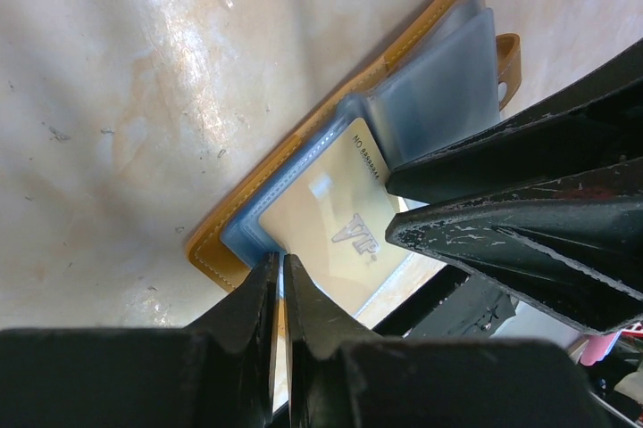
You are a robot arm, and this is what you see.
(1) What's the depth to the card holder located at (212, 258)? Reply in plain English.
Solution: The camera sees the card holder located at (212, 258) at a depth of 137 mm.
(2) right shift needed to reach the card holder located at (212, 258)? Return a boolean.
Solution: False
